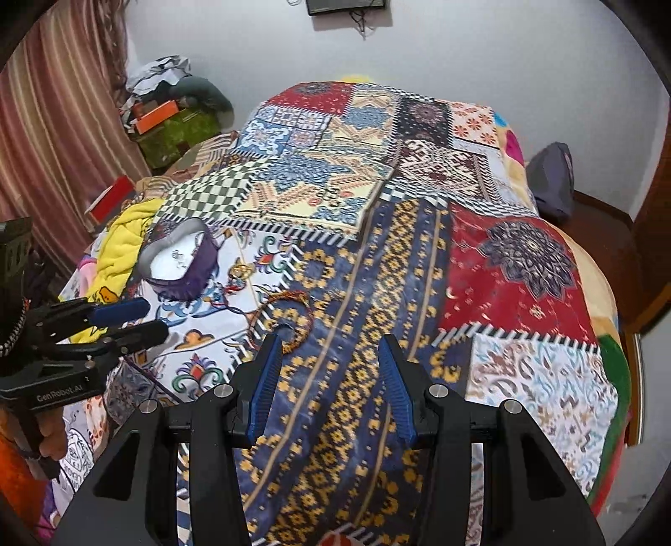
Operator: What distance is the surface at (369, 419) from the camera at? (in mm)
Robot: 163 mm
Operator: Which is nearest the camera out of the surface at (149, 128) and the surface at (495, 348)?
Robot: The surface at (495, 348)
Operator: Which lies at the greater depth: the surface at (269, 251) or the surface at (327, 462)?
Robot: The surface at (269, 251)
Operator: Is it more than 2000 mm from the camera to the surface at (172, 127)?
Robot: No
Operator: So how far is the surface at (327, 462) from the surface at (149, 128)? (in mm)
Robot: 1772 mm
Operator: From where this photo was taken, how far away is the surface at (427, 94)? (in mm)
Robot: 1051 mm
